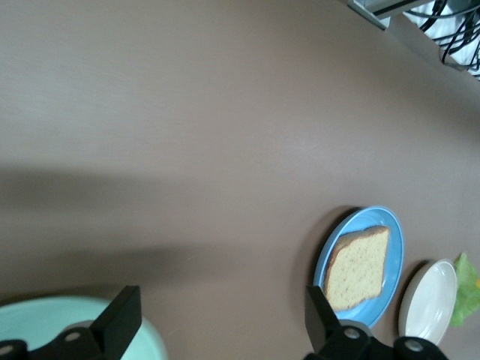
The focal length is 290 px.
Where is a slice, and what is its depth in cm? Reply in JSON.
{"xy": [354, 277], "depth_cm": 41.6}
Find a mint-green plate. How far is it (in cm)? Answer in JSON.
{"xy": [34, 322], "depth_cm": 22.1}
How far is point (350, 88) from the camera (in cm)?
39.4
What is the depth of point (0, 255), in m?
0.210
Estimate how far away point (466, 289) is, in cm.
67.3
